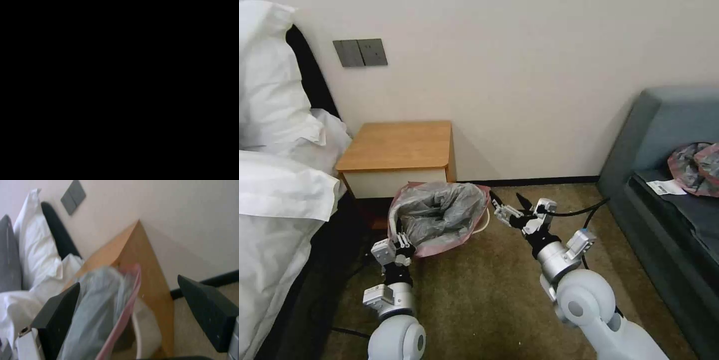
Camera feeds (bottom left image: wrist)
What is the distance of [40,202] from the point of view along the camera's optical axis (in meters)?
0.790

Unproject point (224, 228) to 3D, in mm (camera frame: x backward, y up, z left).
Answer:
(-527, 139, -460)

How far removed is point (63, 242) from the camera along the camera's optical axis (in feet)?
2.697

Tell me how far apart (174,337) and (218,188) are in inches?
20.73

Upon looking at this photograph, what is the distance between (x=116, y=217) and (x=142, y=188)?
0.583 feet

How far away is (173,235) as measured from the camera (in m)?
0.613

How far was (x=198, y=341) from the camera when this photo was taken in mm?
529

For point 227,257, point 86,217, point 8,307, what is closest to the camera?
point 8,307

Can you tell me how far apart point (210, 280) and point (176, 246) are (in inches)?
9.14

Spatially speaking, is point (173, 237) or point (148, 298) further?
point (173, 237)

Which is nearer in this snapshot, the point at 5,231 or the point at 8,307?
the point at 8,307

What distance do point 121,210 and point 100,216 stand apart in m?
0.135

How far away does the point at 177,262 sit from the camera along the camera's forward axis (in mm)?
664

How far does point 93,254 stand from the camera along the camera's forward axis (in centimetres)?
81.0

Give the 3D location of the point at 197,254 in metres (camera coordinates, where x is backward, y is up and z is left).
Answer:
(-0.609, 0.062, -0.396)

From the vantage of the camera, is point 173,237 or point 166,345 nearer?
point 166,345

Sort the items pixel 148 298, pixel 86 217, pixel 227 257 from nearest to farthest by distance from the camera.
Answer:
pixel 148 298
pixel 227 257
pixel 86 217

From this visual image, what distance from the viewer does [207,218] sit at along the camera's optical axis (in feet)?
1.750

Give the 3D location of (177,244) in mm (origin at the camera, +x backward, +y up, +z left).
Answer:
(-626, 100, -296)

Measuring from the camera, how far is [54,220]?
791mm

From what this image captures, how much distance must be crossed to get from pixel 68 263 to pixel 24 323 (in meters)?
0.435

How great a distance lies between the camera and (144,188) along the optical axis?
0.572m

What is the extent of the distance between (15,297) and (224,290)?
2.950 feet
